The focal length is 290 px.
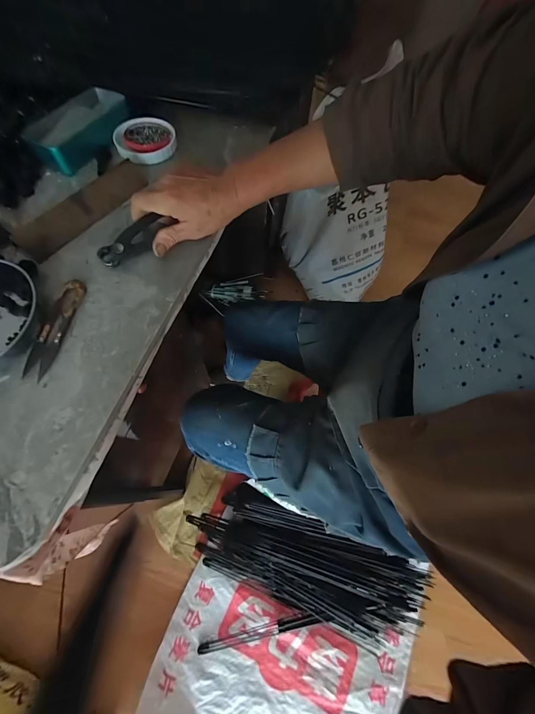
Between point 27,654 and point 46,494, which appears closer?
point 46,494

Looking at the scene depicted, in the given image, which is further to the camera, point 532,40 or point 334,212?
point 334,212

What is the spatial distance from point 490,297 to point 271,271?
114.0 cm

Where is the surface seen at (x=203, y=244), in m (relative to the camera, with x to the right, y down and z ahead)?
(-0.086, -0.151, 0.392)

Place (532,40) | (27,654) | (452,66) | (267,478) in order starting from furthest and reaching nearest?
(27,654) → (267,478) → (452,66) → (532,40)

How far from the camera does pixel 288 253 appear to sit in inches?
50.77

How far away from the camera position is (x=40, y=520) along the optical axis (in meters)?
0.249

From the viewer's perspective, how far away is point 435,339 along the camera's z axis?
254mm

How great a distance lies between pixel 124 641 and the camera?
31.98 inches

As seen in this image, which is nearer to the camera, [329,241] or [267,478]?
[267,478]

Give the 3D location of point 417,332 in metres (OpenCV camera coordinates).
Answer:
(0.153, -0.025, 0.297)

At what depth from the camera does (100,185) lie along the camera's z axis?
38.4 cm

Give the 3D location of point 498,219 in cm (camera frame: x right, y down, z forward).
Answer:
(16.2, -9.6, 20.5)

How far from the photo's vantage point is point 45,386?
296 mm

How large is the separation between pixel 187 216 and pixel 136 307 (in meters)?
0.123

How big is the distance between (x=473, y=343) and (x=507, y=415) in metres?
0.063

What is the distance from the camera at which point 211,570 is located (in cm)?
87.2

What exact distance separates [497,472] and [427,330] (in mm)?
144

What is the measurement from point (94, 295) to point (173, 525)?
811 millimetres

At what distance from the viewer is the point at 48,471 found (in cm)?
26.2

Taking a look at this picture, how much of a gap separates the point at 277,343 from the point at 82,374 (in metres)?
0.363

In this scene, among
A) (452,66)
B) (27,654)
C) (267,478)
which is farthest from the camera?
(27,654)

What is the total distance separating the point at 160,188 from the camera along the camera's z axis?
0.333 meters
